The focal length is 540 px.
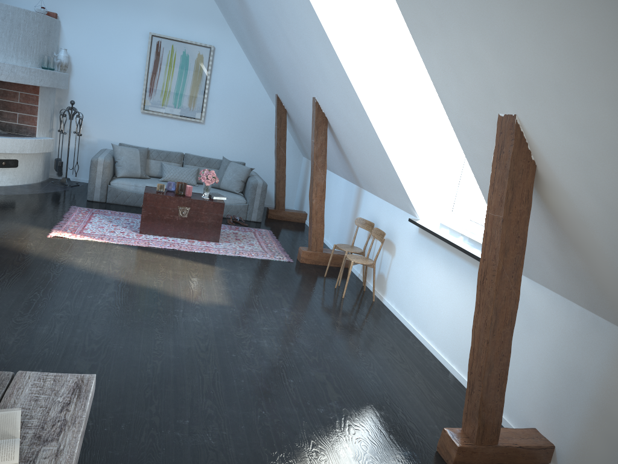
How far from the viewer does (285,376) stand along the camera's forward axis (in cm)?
353

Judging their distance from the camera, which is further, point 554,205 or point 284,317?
point 284,317

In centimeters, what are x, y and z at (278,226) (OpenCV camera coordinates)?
(-45, -8, 786)

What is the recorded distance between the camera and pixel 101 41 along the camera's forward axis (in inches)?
312

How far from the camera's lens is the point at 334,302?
5.10 m

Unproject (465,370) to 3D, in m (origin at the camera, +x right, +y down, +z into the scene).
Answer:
(1.14, 1.01, 3.92)

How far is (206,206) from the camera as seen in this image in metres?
6.26

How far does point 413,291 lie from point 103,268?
2814mm

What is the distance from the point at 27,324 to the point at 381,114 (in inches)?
122

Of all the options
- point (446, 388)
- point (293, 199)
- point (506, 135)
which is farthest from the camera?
point (293, 199)

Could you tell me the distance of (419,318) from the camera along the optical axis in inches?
183

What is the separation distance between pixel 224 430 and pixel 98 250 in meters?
3.10

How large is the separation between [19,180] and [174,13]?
332cm

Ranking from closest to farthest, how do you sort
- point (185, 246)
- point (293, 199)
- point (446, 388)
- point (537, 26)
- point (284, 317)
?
point (537, 26) → point (446, 388) → point (284, 317) → point (185, 246) → point (293, 199)

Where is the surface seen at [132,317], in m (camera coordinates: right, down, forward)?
(-1.31, 0.63, 3.98)

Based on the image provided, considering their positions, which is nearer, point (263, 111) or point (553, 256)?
point (553, 256)

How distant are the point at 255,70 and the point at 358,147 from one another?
3.80 m

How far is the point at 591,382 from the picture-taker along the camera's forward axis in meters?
2.82

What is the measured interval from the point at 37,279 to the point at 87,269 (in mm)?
474

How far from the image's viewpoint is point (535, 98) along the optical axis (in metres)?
2.24

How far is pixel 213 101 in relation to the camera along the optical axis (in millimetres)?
8534

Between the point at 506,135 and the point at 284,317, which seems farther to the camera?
the point at 284,317

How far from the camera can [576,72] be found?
1925 mm
